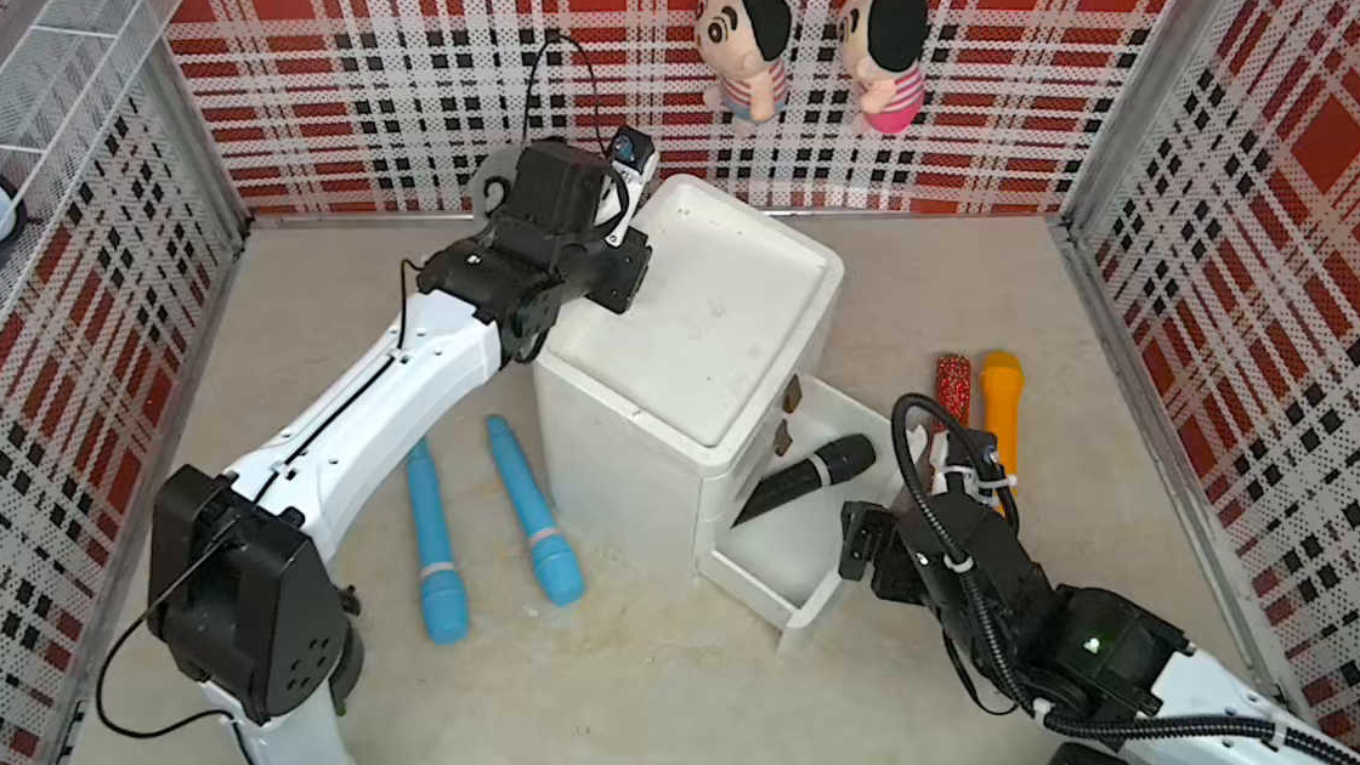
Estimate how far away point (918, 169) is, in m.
1.24
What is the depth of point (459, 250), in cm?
60.9
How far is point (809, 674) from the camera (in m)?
0.86
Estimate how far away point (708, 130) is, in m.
1.20
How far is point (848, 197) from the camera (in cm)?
127.4
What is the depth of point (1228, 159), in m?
0.98
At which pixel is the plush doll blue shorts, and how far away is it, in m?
(743, 27), 0.930 m
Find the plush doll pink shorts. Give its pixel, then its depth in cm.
(885, 23), 94.4 cm
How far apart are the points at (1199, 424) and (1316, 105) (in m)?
0.38
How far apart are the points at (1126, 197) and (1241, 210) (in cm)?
22.8
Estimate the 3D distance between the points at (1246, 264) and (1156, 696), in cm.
62.4
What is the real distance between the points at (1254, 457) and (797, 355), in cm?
55.3
